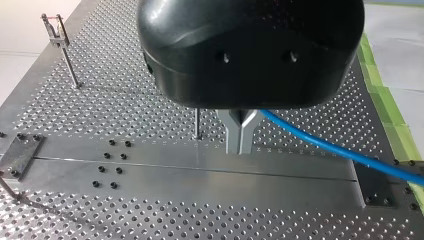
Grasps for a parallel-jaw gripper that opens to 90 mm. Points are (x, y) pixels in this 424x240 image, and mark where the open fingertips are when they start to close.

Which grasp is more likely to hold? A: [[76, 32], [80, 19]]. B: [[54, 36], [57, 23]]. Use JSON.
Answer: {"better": "B", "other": "misses"}

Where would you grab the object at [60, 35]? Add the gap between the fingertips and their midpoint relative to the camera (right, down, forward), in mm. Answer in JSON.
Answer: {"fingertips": [[43, 32], [68, 26]], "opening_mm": 46, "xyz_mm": [-300, -184, 578]}

